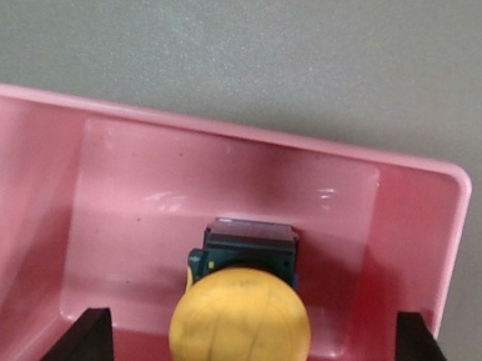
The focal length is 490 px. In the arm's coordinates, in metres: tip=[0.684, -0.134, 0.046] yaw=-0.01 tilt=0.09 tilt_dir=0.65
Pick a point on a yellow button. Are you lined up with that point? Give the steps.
Yellow button: at (239, 334)
Spot straight below the gripper: (258, 324)
Error right in the image ≈ -0.005 m
Error up in the image ≈ 0.013 m, after correcting for the viewing angle (in raw pixels, the point is below the landing spot)
Image right, in the arm's axes = (cos(yaw), sin(yaw)) = (cos(-0.01), sin(-0.01)) = (1.000, -0.010)
Image up, in the arm's axes = (-sin(yaw), cos(yaw)) = (0.010, 1.000)
Move = error right × image right + error up × image up = -0.005 × (1.000, -0.010) + 0.013 × (0.010, 1.000) = (-0.005, 0.013) m
Goal = tip + move = (0.684, -0.134) + (-0.005, 0.013) = (0.679, -0.121) m
Distance to move = √((-0.005)² + 0.013²) = 0.014 m
Lined up (within 0.02 m)? 0.014 < 0.02, so yes
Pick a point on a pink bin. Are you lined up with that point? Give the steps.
Pink bin: at (13, 170)
Spot straight below the gripper: (258, 324)
Error right in the image ≈ -0.077 m
Error up in the image ≈ 0.054 m
Image right, in the arm's axes = (cos(yaw), sin(yaw)) = (cos(-0.01), sin(-0.01)) = (1.000, -0.010)
Image up, in the arm's axes = (-sin(yaw), cos(yaw)) = (0.010, 1.000)
Move = error right × image right + error up × image up = -0.077 × (1.000, -0.010) + 0.054 × (0.010, 1.000) = (-0.076, 0.055) m
Goal = tip + move = (0.684, -0.134) + (-0.076, 0.055) = (0.608, -0.079) m
Distance to move = √((-0.076)² + 0.055²) = 0.094 m
Lined up (within 0.02 m)? 0.094 ≥ 0.02, so no
